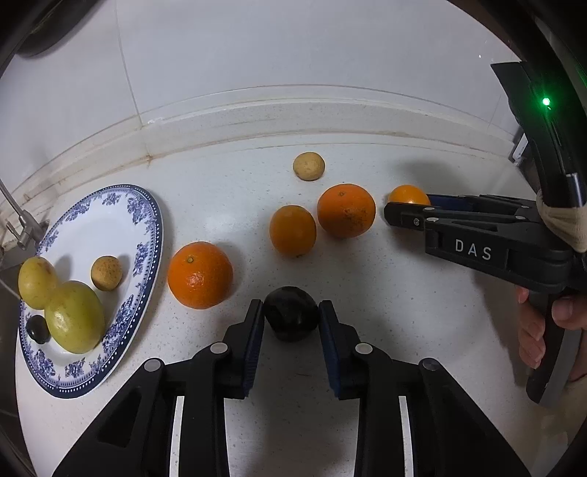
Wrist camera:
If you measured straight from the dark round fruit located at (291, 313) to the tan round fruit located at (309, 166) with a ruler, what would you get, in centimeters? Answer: 12.8 cm.
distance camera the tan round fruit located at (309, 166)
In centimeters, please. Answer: 18.4 cm.
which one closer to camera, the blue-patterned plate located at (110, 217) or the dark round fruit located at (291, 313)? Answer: The dark round fruit.
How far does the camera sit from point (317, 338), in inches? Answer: 4.8 in.
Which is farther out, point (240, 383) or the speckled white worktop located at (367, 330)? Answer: The speckled white worktop located at (367, 330).
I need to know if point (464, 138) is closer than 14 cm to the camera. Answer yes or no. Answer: No.
